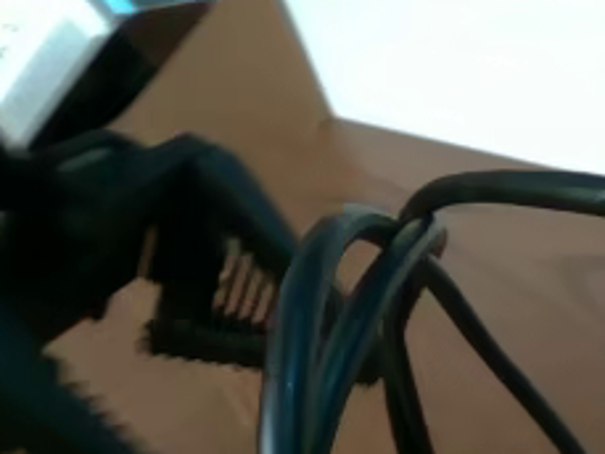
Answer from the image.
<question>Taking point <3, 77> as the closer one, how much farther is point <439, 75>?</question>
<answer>0.677 m</answer>
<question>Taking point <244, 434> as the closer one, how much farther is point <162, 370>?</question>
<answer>0.117 m</answer>
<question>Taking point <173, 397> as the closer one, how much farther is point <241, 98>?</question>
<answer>0.346 m</answer>
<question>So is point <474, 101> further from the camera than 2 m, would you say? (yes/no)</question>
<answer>no</answer>
